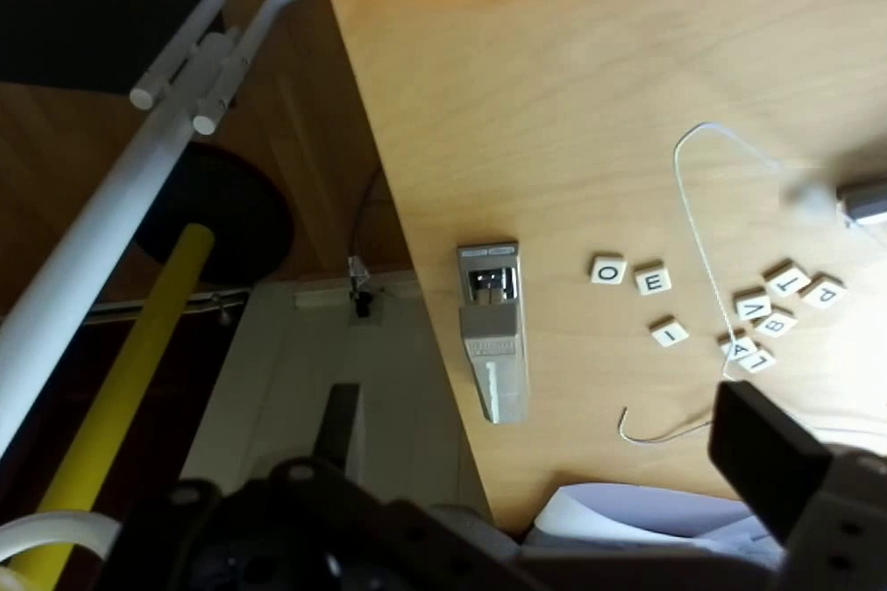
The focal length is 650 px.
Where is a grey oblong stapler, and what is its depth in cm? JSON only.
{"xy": [491, 314], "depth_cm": 38.2}
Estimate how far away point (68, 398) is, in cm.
148.6
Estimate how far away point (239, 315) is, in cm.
154.2
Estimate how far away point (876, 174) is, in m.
0.342
